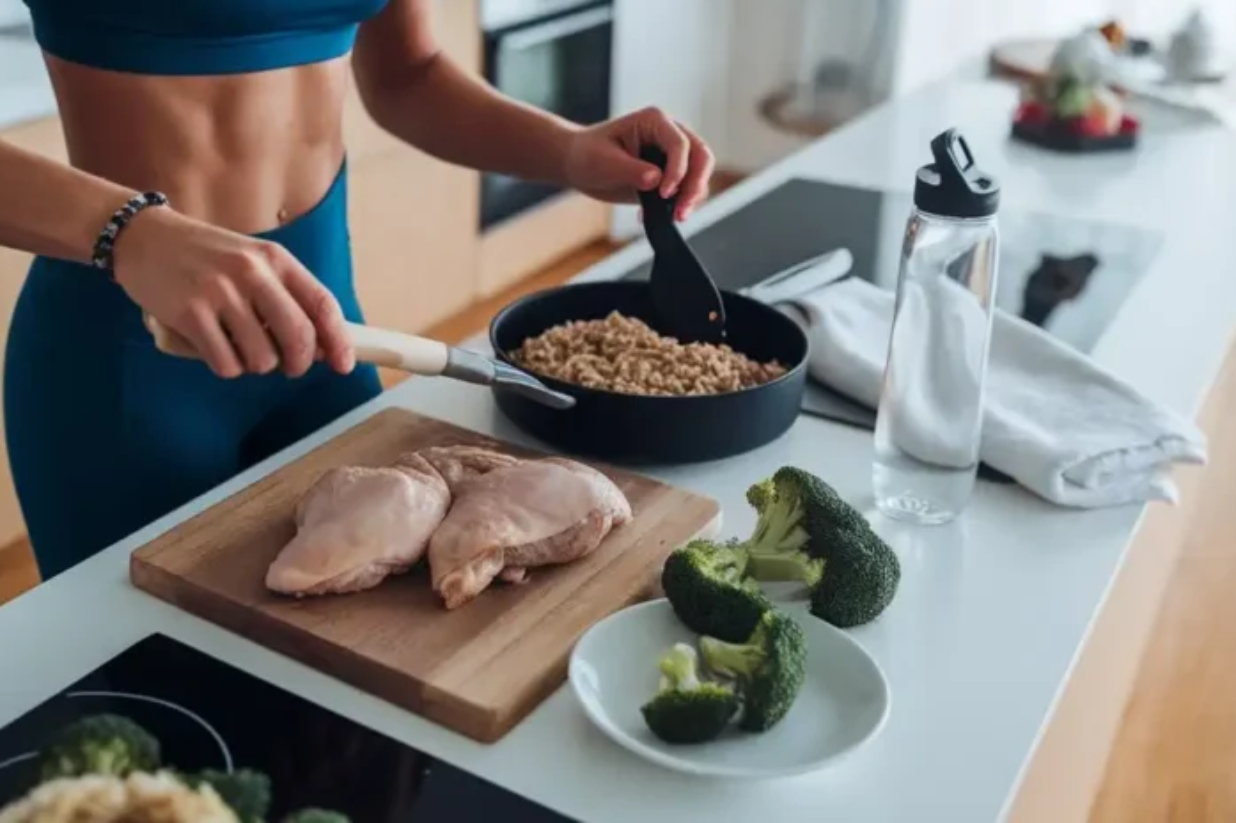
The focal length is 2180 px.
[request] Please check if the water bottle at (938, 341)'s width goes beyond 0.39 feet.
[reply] No.
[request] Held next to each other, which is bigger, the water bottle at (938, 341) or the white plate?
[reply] water bottle
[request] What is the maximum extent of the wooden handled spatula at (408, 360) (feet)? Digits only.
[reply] 0.9
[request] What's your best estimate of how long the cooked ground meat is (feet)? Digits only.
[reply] 0.6
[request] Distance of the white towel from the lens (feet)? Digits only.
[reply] 5.1
